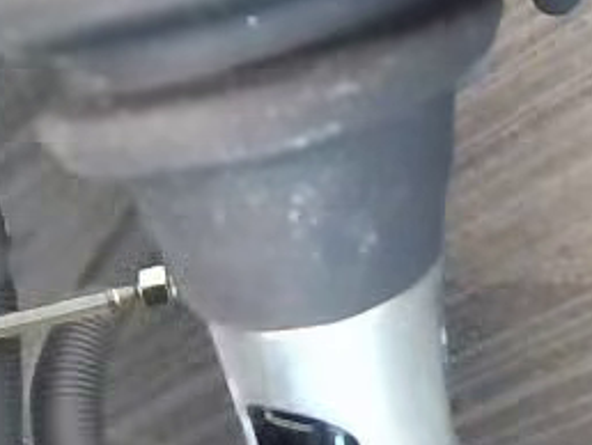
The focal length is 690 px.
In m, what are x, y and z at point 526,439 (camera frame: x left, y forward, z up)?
(-0.207, 0.610, -0.194)

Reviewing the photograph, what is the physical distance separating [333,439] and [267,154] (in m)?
0.031

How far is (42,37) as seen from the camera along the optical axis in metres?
0.050

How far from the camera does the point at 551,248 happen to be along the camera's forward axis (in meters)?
0.590

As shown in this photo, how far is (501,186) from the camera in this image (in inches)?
23.66

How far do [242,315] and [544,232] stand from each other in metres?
0.574

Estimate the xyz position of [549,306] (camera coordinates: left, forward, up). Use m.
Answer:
(-0.223, 0.594, -0.074)

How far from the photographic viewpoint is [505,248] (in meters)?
0.604

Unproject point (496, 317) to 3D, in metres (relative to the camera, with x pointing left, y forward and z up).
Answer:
(-0.180, 0.609, -0.085)

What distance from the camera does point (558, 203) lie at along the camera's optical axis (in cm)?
58.4

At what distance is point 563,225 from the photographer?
1.918 ft

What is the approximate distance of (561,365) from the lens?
1.952ft

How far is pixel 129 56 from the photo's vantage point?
0.166 feet

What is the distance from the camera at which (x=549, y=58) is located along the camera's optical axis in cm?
57.8

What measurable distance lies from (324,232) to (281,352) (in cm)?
1.3
